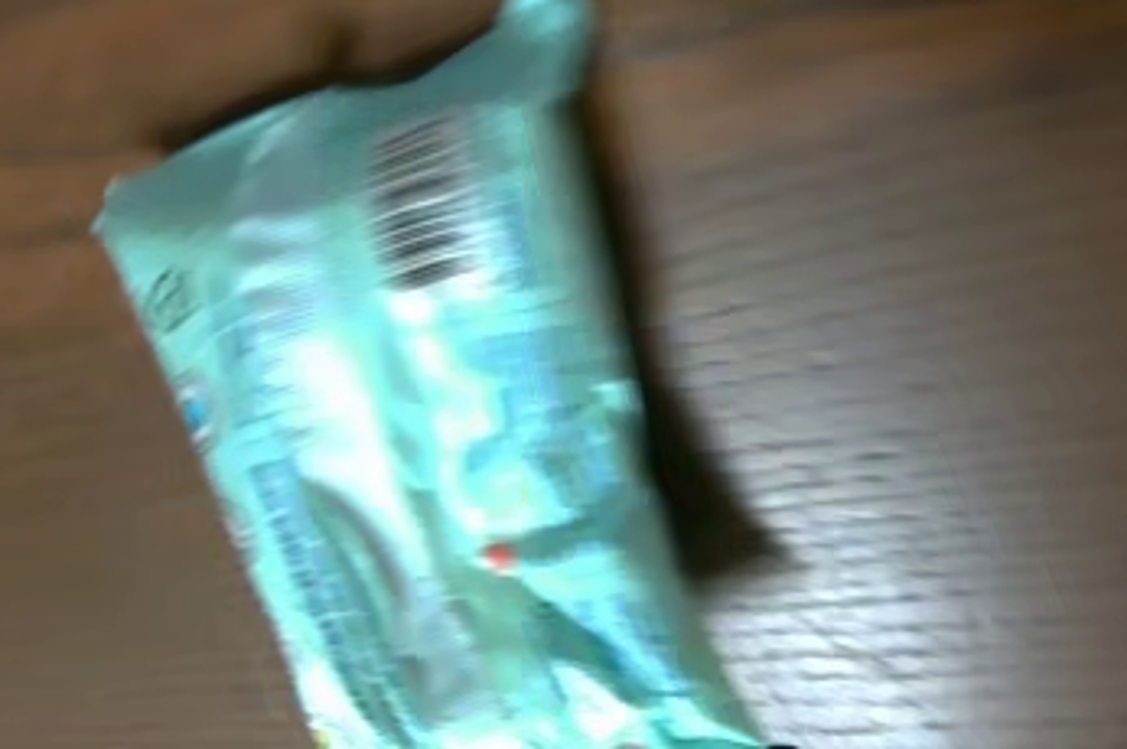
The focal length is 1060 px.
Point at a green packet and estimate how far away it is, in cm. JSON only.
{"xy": [359, 252], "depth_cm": 14.7}
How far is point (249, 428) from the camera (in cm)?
16.2
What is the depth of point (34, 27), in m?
0.180
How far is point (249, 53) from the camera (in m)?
0.170
